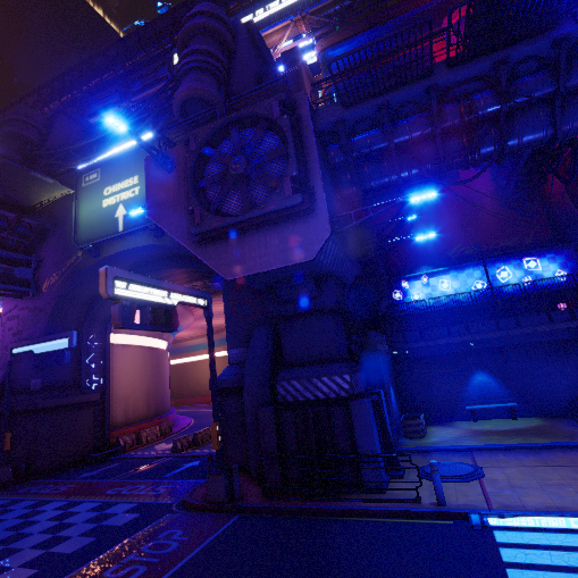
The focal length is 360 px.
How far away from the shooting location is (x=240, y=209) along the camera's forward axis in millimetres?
12169

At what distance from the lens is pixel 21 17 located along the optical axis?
2353 inches

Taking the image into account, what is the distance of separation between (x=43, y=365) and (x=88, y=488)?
6.84 metres

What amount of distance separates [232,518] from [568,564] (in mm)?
8257

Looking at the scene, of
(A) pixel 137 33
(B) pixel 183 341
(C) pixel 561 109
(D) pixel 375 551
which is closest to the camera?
(D) pixel 375 551

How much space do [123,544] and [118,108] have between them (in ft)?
161

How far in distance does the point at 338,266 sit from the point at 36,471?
815 inches

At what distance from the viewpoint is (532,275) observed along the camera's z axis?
27020 millimetres

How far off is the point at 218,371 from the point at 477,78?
59.0 meters

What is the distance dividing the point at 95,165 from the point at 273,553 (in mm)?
23041

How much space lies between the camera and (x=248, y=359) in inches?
633

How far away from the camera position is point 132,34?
42787 millimetres

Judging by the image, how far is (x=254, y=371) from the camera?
15515 mm

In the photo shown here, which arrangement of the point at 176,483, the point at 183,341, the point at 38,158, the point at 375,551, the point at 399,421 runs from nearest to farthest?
the point at 375,551 < the point at 176,483 < the point at 399,421 < the point at 38,158 < the point at 183,341

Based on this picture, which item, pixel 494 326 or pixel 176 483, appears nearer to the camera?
pixel 176 483

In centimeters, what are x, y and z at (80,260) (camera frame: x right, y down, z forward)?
(-1349, -186, 2239)

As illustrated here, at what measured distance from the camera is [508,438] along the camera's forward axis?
1654 cm

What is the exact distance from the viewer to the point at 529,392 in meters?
20.7

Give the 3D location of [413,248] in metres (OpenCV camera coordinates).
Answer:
(10.22, -3.50, 30.74)

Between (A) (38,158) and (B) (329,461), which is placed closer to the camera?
(B) (329,461)

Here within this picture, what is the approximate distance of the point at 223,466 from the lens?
43.2 ft

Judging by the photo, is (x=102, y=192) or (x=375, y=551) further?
(x=102, y=192)

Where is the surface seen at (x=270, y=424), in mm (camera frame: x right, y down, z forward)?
(-704, 4769, 13338)
